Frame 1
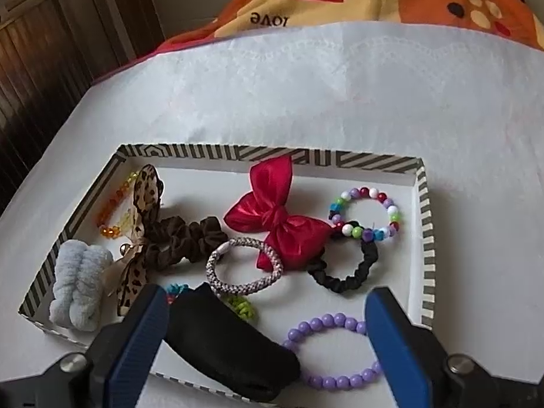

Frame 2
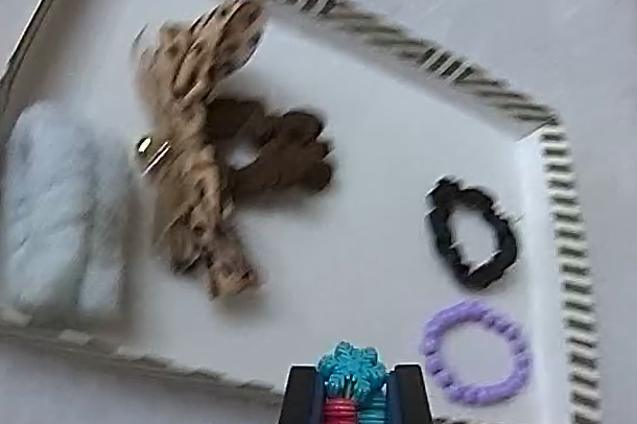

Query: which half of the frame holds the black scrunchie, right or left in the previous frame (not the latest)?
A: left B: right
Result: A: left
